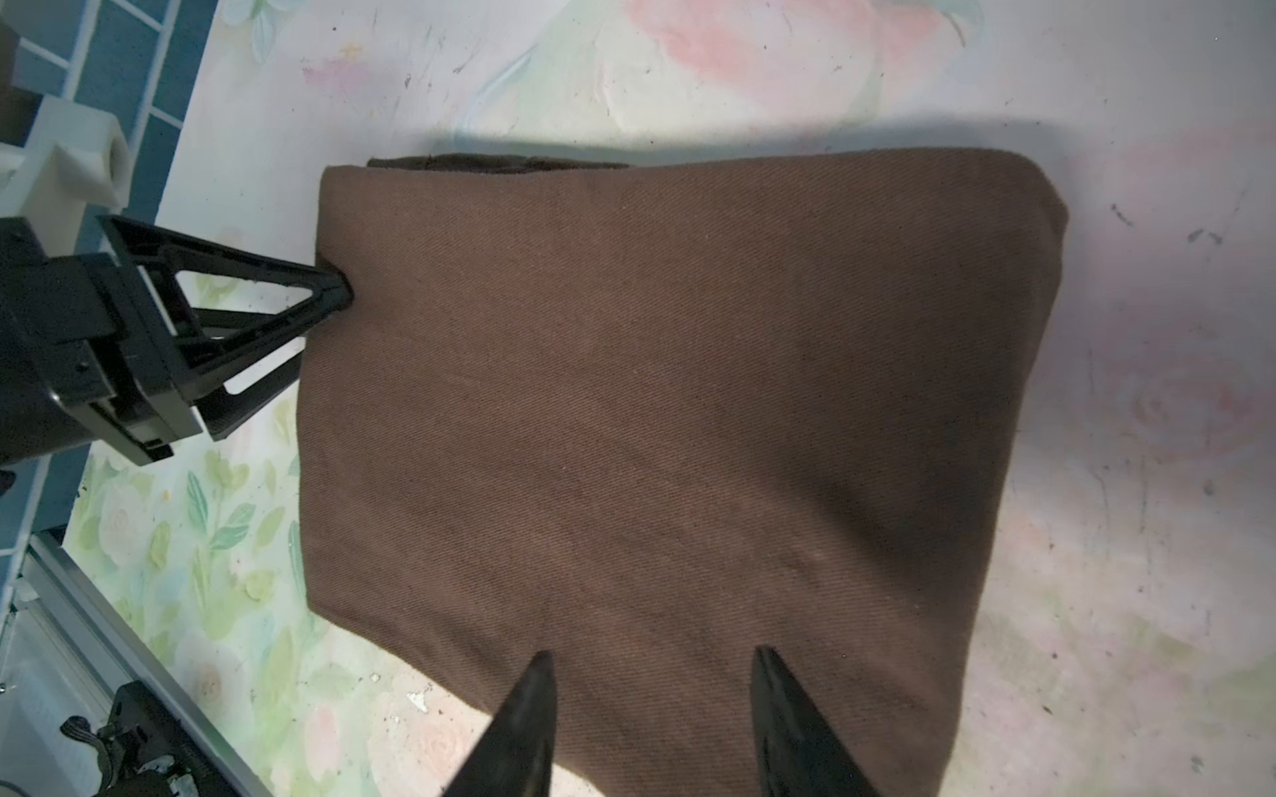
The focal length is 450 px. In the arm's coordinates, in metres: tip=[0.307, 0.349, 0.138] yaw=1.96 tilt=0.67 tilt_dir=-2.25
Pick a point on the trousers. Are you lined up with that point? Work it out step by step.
Trousers: at (655, 413)
Spot straight below the gripper: (723, 575)
Gap right in the image ~ -0.026 m
Gap up in the image ~ 0.060 m
Image right, in the arm's axes = (cos(yaw), sin(yaw)) = (cos(1.96), sin(1.96)) = (-0.379, 0.925)
Image up, in the arm's axes = (-sin(yaw), cos(yaw)) = (-0.925, -0.379)
Move = gap right * image right + gap up * image up = -0.026 * (-0.379, 0.925) + 0.060 * (-0.925, -0.379) = (-0.046, -0.047) m
Target = tip + move = (0.307, 0.349) + (-0.046, -0.047) = (0.261, 0.302) m
Distance to move = sqrt((-0.046)**2 + (-0.047)**2) = 0.066 m
Lined up (within 0.02 m)? 0.066 >= 0.02, so no
